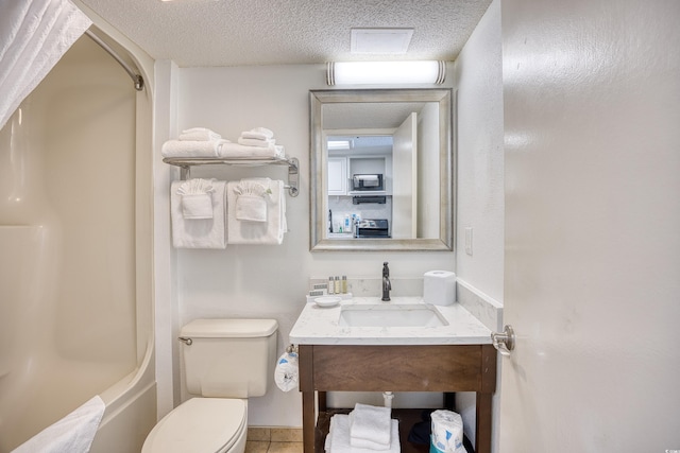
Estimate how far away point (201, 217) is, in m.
1.573
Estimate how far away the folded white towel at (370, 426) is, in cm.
135.2
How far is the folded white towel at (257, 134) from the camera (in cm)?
150.6
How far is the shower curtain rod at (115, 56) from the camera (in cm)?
155.0
